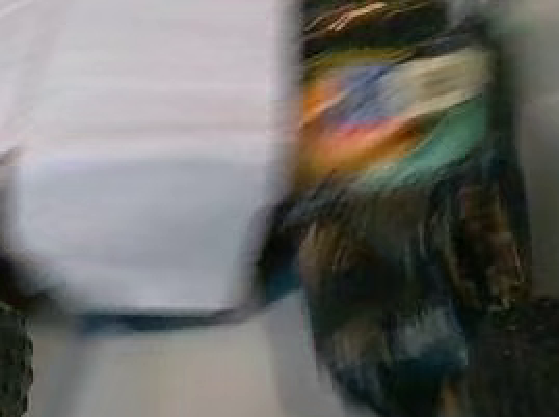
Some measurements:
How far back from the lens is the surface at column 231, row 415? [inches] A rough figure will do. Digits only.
5
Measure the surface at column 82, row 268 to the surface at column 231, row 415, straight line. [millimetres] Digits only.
39
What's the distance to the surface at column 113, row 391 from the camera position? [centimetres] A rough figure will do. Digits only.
14
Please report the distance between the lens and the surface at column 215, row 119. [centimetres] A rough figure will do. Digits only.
16
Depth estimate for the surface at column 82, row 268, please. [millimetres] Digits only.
147
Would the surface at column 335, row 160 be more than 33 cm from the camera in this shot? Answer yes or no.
no
